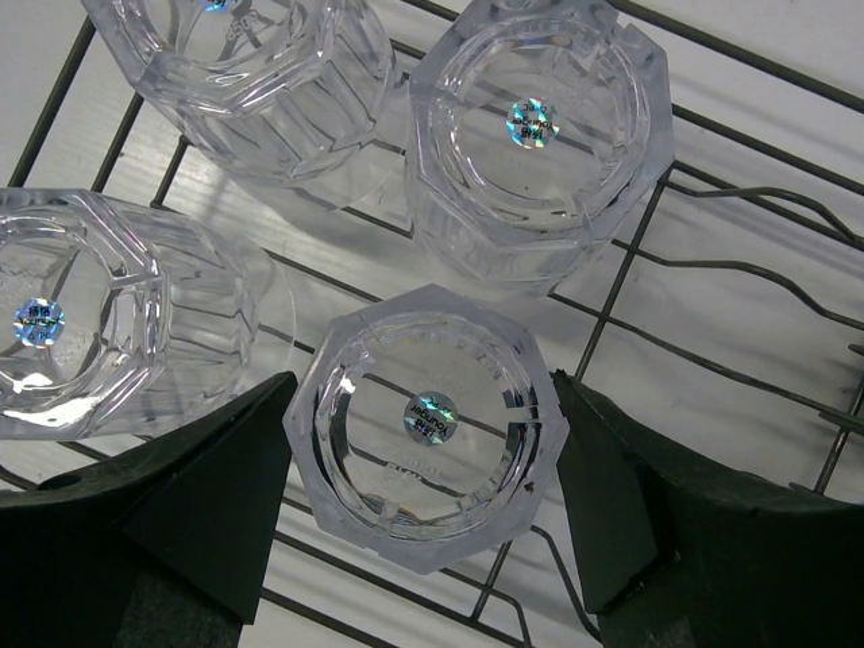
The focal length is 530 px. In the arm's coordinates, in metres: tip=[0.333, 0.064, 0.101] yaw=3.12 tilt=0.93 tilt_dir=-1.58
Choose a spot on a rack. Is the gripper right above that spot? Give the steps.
Rack: pixel (778, 203)
Spot straight below the gripper: (423, 387)
Gap right in the image: about 0.155 m
Gap up in the image: about 0.077 m
Image right, in the arm's axes = (cos(yaw), sin(yaw)) = (cos(3.12), sin(3.12)) = (-1.000, 0.022)
Image up, in the arm's axes = (-sin(yaw), cos(yaw)) = (-0.022, -1.000)
Move = gap right * image right + gap up * image up = 0.155 * (-1.000, 0.022) + 0.077 * (-0.022, -1.000) = (-0.157, -0.074) m
New position = tip + move = (0.333, 0.064) + (-0.157, -0.074) = (0.176, -0.010) m
Length of the move = sqrt((-0.157)^2 + (-0.074)^2) = 0.174 m
Lined up (within 0.02 m)? 0.174 >= 0.02, so no
